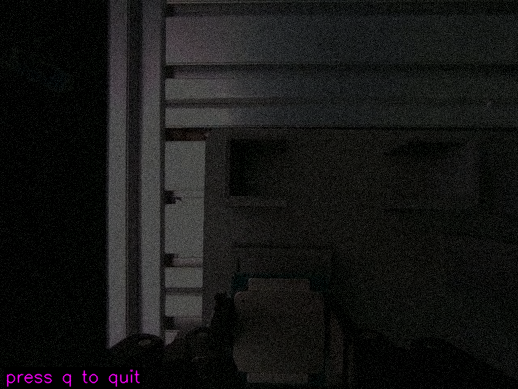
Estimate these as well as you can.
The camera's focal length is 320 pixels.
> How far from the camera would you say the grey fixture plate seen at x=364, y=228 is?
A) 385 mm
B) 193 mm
B)
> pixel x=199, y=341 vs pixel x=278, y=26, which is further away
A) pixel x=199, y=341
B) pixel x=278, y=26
B)
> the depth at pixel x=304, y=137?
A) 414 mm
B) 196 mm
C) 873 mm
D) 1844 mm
B)
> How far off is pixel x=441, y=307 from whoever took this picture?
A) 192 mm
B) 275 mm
A)
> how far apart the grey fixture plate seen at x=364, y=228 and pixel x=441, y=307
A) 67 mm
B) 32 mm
A)
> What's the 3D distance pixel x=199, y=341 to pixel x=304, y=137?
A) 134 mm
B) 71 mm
A)
